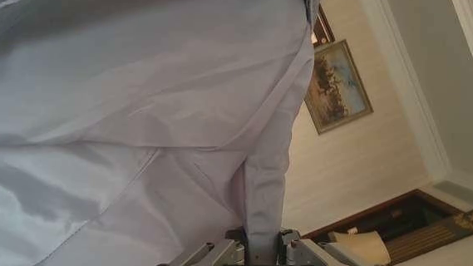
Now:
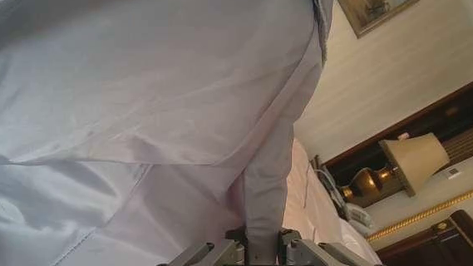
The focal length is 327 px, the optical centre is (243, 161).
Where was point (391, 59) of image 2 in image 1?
[346, 158]
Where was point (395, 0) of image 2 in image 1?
[353, 108]
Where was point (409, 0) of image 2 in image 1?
[364, 110]
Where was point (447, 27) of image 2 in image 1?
[395, 139]
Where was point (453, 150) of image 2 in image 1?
[394, 251]
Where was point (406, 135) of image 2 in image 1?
[355, 229]
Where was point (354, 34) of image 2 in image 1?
[316, 131]
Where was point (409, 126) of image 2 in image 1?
[357, 222]
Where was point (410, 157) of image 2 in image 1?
[355, 252]
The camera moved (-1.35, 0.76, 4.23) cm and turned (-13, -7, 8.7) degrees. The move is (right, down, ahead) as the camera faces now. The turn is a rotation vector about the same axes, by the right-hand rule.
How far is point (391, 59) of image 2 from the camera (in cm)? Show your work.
Match in image 1: (346, 158)
Lens distortion: small
Without the rotation = (346, 158) rotated by (13, 7, -8.7) degrees = (389, 60)
Parallax in x = 389 - 391 = -2 px, too small to triangulate
Depth by eye ~ 320.8 cm
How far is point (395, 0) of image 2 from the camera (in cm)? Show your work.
Match in image 1: (353, 108)
Lens distortion: small
Without the rotation = (353, 108) rotated by (13, 7, -8.7) degrees = (393, 1)
Parallax in x = 393 - 395 = -2 px, too small to triangulate
Depth by eye ~ 300.4 cm
